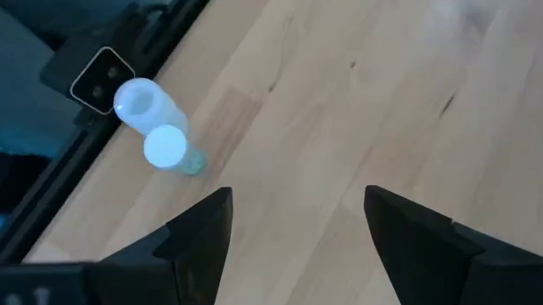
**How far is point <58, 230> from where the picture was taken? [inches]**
9.0 in

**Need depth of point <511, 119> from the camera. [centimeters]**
23.9 cm

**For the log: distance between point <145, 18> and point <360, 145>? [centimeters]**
20.6 cm

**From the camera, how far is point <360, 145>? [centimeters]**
23.6 cm

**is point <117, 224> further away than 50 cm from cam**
No

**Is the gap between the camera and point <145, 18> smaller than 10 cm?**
No

